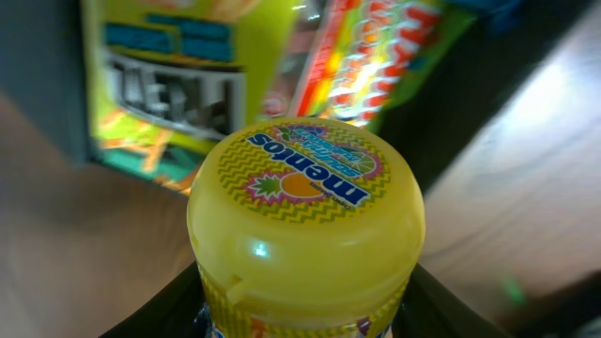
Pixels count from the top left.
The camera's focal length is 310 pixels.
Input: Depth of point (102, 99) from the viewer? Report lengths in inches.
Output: 5.6 in or so.
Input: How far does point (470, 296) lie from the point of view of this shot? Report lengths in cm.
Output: 32.7 cm.
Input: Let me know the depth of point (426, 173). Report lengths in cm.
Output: I'd say 16.0 cm.
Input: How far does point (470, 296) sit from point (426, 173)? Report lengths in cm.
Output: Around 24.5 cm, point to point.
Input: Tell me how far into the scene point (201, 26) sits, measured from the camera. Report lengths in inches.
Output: 4.5 in from the camera.
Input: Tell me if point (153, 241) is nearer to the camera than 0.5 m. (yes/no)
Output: yes
